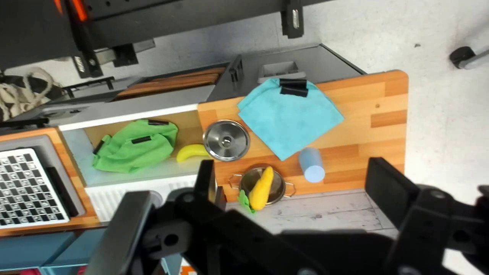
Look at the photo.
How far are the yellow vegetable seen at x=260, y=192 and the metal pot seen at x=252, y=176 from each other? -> About 4.8cm apart.
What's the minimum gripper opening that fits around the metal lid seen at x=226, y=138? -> 9.9cm
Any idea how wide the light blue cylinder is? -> 4.2cm or so.
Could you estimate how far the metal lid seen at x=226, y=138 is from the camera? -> Around 59.2cm.
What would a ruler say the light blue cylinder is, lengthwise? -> I'd say 7.6cm.
